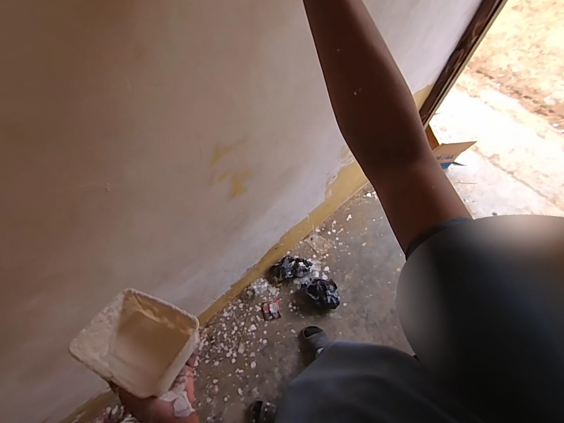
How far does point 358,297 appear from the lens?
142.6 centimetres

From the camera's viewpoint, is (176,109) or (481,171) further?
(481,171)

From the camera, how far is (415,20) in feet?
2.322

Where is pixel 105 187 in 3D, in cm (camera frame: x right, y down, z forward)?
(-27.5, -3.8, 42.8)

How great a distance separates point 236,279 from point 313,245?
0.513 meters

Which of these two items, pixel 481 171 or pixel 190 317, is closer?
pixel 190 317

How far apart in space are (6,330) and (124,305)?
0.737 ft

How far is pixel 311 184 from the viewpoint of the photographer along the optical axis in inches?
42.00

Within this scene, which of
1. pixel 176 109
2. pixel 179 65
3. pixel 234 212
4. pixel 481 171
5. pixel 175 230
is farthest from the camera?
pixel 481 171

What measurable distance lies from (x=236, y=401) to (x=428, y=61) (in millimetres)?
1616

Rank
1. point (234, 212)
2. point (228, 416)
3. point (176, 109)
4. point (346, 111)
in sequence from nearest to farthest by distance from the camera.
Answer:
point (346, 111), point (176, 109), point (234, 212), point (228, 416)

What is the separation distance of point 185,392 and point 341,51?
0.510 m

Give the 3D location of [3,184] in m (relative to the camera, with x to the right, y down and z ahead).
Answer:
(-0.360, -0.035, 0.353)

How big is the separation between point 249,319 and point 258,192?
86.6 centimetres

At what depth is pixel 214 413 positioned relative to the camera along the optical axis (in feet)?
4.035

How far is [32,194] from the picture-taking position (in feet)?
1.260

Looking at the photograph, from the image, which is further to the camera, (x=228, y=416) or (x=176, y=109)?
(x=228, y=416)

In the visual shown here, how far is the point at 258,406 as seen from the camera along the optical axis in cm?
122.7

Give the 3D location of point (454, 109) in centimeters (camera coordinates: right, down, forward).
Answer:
(125.1, -73.8, 198.3)

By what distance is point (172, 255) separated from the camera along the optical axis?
72.4 centimetres

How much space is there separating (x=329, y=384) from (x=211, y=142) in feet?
1.441

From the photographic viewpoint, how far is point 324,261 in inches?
60.62

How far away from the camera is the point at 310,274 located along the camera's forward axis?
1.490m
